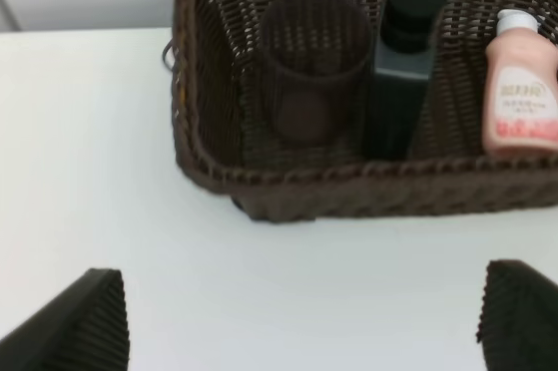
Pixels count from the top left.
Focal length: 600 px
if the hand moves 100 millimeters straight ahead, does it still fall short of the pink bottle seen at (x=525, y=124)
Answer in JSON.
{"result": true}
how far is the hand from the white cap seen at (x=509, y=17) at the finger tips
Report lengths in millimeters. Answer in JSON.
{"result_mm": 389}
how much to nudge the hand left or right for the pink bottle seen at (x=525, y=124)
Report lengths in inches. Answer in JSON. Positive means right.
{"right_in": 6.0}
